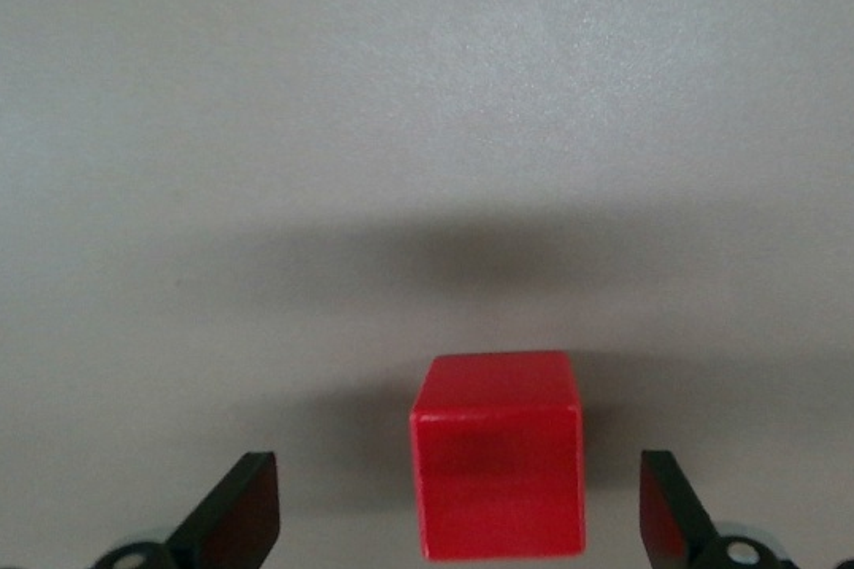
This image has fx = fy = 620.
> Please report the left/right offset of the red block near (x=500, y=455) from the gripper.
right by 11mm
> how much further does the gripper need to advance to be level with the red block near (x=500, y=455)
17mm
